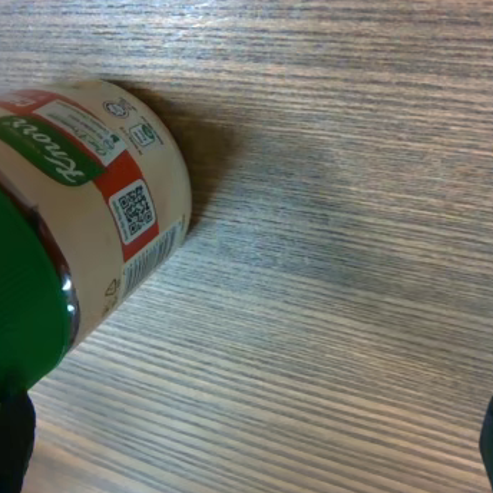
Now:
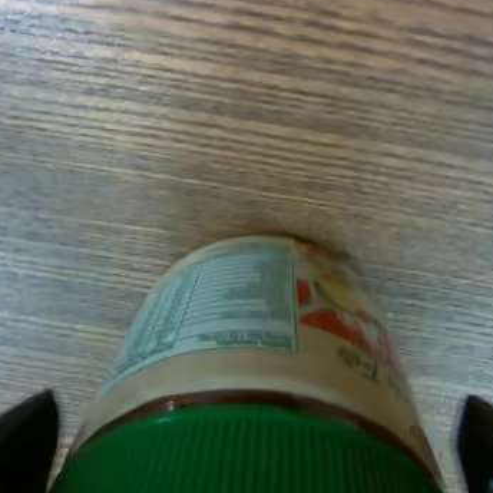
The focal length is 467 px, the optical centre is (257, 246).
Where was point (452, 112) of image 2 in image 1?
[430, 32]
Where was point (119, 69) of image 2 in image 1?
[148, 32]
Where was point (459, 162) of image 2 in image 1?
[445, 83]
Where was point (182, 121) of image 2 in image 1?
[198, 69]
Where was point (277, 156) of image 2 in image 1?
[275, 93]
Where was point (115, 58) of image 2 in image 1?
[144, 23]
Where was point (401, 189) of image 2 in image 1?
[391, 115]
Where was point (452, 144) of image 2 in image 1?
[434, 64]
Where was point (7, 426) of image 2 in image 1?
on the gripper
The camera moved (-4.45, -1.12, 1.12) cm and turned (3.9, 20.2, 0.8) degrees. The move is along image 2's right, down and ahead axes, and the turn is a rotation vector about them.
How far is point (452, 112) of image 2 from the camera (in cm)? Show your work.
Same point in image 1: (430, 32)
Lens distortion: small
Corrected for the turn = (430, 32) rotated by (-3.9, -20.2, -0.8) degrees = (253, 80)
Parallax in x = 253 − 452 = -199 px
Pixels from centre = 253 − 257 = -4 px
Depth = (focal length × move right − pixels from centre × move ahead) / parallax = (467 × (-4.45) − (-4) × 1.12) / (-199) = (-2078.15 − (-4.48)) / (-199) = -2073.67 / (-199) = 10.4 cm
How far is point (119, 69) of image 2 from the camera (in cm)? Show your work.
Same point in image 1: (148, 32)
Lens distortion: small
Corrected for the turn = (148, 32) rotated by (-3.9, -20.2, -0.8) degrees = (-47, 41)
Parallax in x = -47 − 119 = -166 px
Pixels from centre = -47 − 257 = -304 px
Depth = (focal length × move right − pixels from centre × move ahead) / parallax = (467 × (-4.45) − (-304) × 1.12) / (-166) = (-2078.15 − (-340.48)) / (-166) = -1737.67 / (-166) = 10.5 cm
